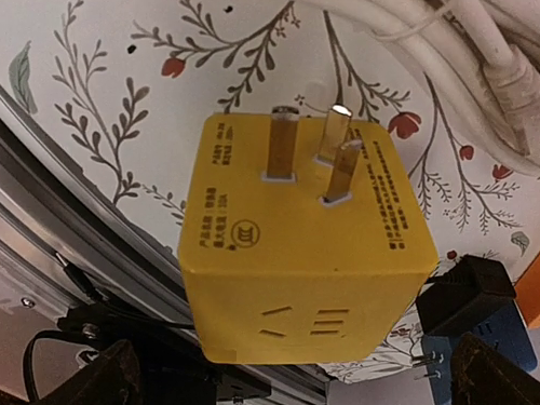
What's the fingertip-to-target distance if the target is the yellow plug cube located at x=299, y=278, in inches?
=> roughly 1.4 in
